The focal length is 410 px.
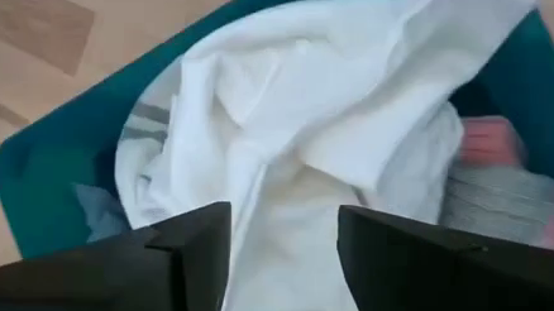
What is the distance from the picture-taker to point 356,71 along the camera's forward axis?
157 millimetres

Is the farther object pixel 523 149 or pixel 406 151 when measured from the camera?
pixel 523 149

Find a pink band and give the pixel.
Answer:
[498, 195]

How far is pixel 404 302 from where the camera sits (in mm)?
76

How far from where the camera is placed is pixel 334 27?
0.162m

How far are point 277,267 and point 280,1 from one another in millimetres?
114

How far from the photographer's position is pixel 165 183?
17.8 cm

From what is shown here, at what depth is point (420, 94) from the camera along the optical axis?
160 millimetres

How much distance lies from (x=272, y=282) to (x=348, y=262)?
0.081m

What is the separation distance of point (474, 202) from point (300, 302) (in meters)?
0.081

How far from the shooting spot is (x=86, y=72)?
10.69 inches

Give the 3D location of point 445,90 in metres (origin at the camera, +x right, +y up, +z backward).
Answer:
(0.063, 0.025, -0.159)

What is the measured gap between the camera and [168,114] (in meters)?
0.202

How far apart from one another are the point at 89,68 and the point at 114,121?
2.65 inches

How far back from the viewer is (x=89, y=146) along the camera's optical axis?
0.786 ft

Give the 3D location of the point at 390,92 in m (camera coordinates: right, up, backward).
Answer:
(0.043, 0.024, -0.160)

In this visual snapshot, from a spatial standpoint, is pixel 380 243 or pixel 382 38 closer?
pixel 380 243
